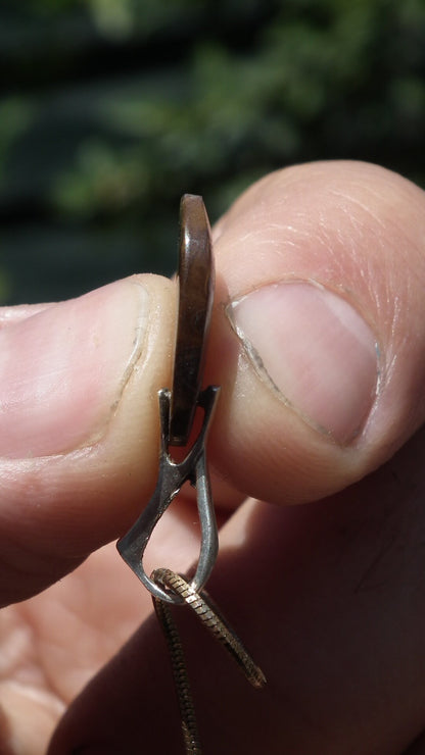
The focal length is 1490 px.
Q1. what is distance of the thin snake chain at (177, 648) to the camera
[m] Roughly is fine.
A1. 0.09 m.

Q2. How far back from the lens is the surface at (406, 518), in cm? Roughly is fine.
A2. 11 cm.

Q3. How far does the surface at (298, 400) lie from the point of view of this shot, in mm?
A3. 92 mm.

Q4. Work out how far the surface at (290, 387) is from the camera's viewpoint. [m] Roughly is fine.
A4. 0.09 m.

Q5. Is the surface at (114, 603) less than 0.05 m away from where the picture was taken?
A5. No.

